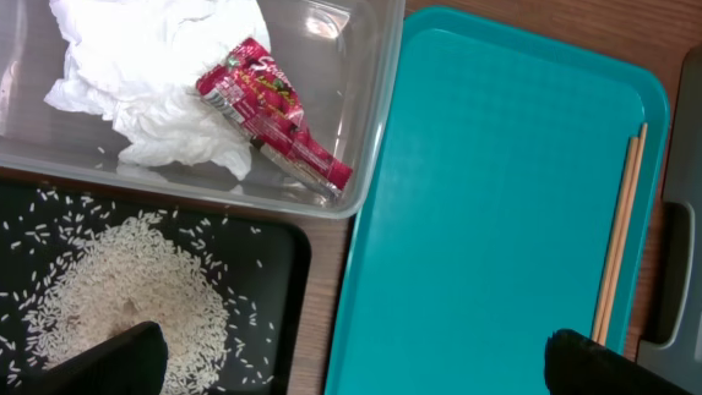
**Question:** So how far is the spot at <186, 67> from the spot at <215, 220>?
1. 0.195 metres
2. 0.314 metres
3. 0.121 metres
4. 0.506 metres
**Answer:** 3. 0.121 metres

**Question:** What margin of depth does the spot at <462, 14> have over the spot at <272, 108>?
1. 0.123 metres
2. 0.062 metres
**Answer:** 2. 0.062 metres

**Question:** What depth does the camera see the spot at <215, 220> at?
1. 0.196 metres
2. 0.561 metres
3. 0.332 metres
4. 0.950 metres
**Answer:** 3. 0.332 metres

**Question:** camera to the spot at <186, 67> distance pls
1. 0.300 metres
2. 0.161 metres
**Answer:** 1. 0.300 metres

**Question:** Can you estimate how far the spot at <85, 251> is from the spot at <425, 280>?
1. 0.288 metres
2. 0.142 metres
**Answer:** 1. 0.288 metres

